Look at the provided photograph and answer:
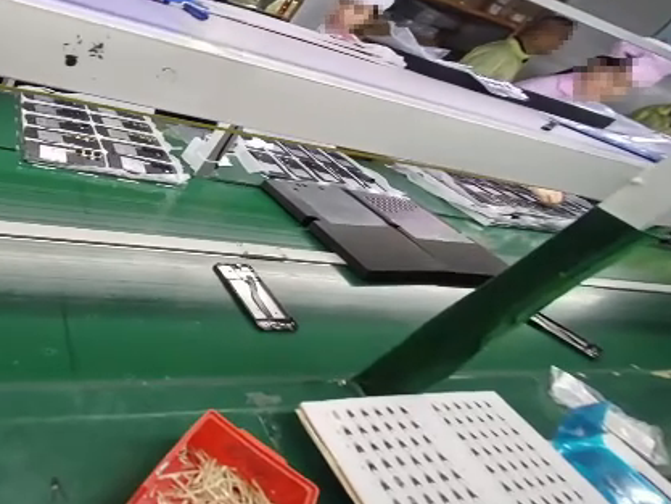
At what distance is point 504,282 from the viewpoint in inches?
26.31

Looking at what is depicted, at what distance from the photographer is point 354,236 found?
124.0 centimetres

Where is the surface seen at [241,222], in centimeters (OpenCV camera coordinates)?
(-18.2, -7.6, 108.6)

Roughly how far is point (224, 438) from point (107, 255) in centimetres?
37.4

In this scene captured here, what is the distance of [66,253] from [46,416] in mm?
314

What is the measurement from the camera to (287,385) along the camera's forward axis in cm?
72.7

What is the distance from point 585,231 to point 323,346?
0.387 metres

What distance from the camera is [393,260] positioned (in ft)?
4.035

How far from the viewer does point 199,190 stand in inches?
43.87

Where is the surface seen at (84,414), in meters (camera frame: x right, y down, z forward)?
(-0.240, 0.221, 0.493)

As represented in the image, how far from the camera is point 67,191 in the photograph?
786mm

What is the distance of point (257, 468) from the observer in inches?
22.03

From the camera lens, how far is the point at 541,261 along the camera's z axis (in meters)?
0.656

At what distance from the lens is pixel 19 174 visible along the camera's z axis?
2.469 feet

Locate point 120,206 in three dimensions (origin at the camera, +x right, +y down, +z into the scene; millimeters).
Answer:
(-370, -98, 865)
